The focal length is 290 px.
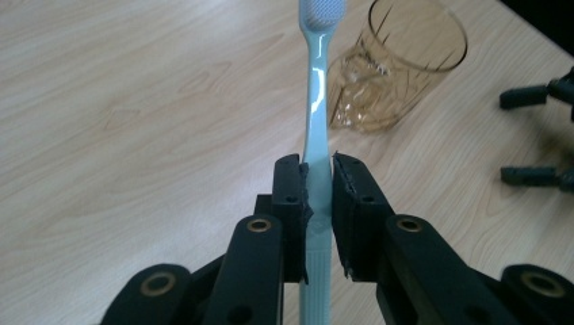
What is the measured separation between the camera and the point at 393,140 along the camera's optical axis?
29.0 centimetres

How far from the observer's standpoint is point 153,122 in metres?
0.256

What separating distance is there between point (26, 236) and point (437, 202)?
33.1 cm

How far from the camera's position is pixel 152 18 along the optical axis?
0.982ft

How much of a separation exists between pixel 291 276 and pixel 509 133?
0.345 meters

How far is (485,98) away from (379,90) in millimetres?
192

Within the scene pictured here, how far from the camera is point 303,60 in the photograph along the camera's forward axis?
0.313 metres

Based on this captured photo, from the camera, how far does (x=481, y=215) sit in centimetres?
27.2

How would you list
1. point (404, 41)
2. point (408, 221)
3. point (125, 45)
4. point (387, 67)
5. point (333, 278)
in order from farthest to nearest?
point (125, 45), point (404, 41), point (333, 278), point (387, 67), point (408, 221)

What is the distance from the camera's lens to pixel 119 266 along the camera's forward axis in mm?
209

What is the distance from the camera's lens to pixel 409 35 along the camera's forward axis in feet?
0.818

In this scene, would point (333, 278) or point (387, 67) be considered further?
point (333, 278)

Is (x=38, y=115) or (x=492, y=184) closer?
(x=38, y=115)

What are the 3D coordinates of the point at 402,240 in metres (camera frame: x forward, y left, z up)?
(0.066, -0.026, -0.018)

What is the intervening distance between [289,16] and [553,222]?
344 mm

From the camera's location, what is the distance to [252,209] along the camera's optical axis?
0.242m

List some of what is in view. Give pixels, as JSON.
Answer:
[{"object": "pale blue toothbrush", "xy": [314, 102]}]

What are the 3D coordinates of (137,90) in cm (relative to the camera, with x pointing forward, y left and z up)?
(26.5, 13.6, 6.6)
